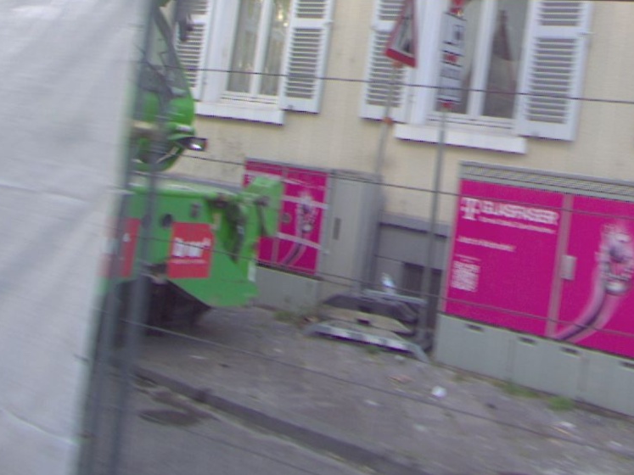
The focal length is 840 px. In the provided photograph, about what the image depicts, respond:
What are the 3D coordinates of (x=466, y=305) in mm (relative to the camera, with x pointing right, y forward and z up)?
(1183, 6601, -521)

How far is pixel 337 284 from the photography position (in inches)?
309

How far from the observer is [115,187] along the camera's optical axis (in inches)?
106

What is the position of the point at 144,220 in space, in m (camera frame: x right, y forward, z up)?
(-0.50, 2.61, 0.05)

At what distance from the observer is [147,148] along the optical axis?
259 cm

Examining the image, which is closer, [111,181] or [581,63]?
[111,181]

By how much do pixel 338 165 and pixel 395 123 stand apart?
808 millimetres

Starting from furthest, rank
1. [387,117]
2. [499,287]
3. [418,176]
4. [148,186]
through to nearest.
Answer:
[418,176], [387,117], [499,287], [148,186]

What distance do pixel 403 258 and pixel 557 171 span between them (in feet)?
5.49

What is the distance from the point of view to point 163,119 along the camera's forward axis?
2.60 metres

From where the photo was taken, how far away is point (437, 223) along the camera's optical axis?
23.7 feet

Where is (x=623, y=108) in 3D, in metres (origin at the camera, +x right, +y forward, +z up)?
(2.46, 6.42, 1.00)

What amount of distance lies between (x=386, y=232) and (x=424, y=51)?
5.51 feet

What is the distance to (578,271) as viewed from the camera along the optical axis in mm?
5986

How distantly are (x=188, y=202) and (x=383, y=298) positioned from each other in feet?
7.76

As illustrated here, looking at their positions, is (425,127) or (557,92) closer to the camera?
(557,92)

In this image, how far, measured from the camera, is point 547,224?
618cm

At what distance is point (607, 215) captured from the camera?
5831 millimetres

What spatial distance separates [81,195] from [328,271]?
5.20 metres

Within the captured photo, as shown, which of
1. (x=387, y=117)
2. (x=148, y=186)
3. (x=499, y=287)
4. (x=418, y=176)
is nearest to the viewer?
(x=148, y=186)

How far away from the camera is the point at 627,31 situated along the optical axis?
640cm

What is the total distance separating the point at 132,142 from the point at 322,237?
17.4 feet
